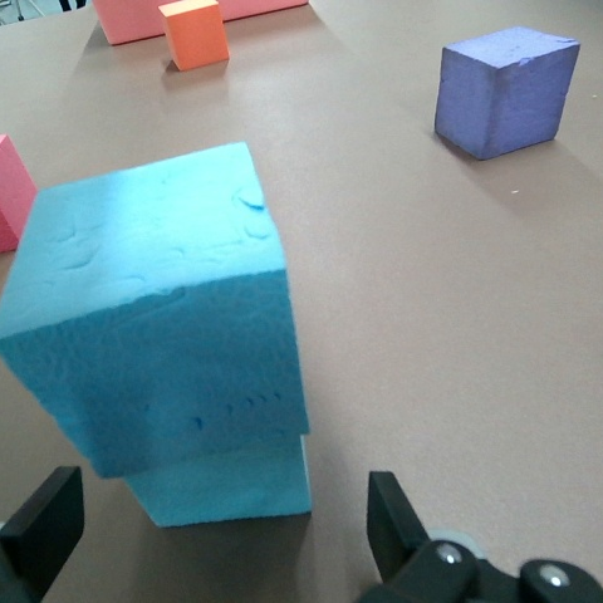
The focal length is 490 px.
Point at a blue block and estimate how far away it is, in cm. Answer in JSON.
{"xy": [146, 325], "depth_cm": 10.4}
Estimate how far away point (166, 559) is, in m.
0.174
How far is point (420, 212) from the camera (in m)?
0.304
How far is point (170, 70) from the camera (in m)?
0.595
